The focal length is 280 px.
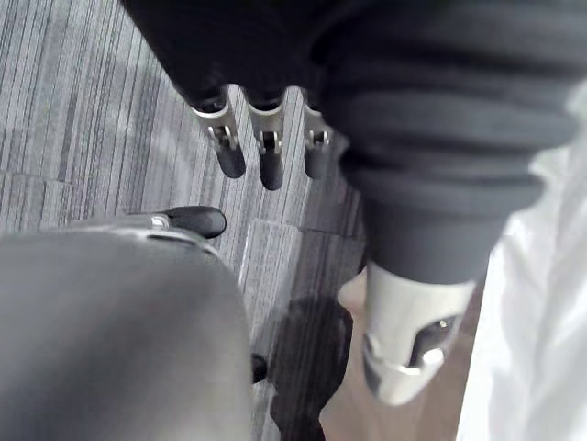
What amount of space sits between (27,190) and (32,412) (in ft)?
1.85

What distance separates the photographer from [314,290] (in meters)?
0.66

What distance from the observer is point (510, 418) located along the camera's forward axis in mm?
216

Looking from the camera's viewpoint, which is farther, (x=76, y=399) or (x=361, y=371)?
(x=361, y=371)

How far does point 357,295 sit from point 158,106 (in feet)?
1.62

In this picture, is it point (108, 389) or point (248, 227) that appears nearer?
point (108, 389)

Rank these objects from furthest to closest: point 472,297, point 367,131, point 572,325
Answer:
1. point 472,297
2. point 572,325
3. point 367,131

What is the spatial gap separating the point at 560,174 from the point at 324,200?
1.493ft

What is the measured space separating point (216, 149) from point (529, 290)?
0.26 m

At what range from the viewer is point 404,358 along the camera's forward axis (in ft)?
0.24

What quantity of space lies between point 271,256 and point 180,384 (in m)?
0.51

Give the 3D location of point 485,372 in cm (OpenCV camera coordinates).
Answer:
(15.7, 12.3, 24.0)

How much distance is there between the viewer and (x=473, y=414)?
241 mm

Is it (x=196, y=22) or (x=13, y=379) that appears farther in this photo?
(x=13, y=379)

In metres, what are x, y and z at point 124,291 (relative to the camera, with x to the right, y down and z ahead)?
(-0.081, 0.029, 0.128)

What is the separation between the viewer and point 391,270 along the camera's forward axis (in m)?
0.06

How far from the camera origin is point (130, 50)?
0.50m

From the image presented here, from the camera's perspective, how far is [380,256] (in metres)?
0.06

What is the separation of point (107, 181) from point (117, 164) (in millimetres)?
35

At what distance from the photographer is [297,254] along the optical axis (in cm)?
63.5

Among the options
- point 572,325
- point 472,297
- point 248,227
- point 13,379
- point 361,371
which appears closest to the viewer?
point 13,379

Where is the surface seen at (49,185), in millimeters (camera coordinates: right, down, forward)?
(-434, -75, 479)

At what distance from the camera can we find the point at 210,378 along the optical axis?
119mm
